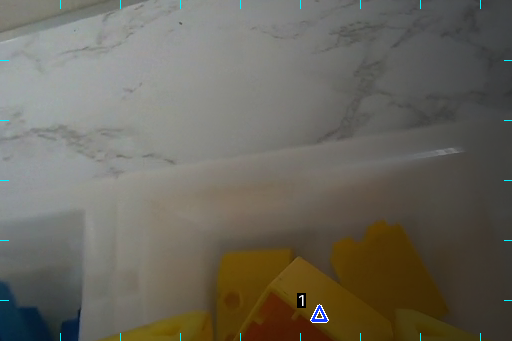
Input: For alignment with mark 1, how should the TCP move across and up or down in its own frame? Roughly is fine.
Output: right 1 cm, up 1 cm
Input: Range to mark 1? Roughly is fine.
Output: 9 cm
